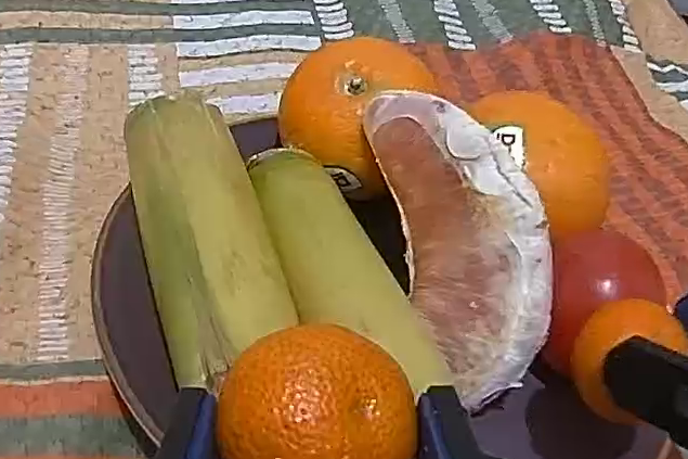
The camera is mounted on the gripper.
### select left or right: which way must the peeled pomelo segment move to be horizontally centred in the image?
(A) right (B) left
B

### Is the width of the peeled pomelo segment shorter than 10 cm?
(A) Yes (B) No
A

